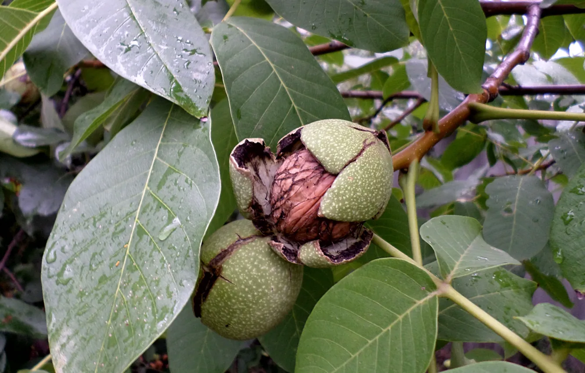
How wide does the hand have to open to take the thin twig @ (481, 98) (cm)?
0.8 cm

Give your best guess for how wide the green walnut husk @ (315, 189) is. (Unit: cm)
5.5 cm

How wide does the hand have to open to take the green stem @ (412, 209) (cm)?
0.4 cm

